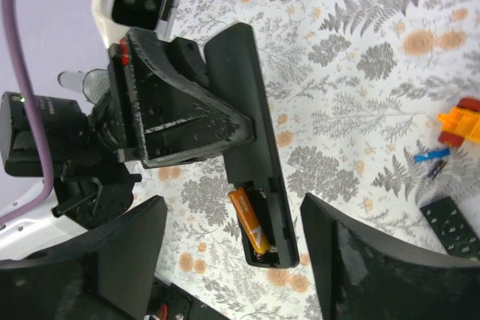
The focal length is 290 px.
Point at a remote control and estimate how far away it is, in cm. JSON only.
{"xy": [454, 231], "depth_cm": 36.2}
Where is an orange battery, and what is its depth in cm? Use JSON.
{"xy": [239, 198], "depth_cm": 17.8}
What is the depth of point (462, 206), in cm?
37.3
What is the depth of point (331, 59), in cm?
51.1
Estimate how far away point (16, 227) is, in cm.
28.9
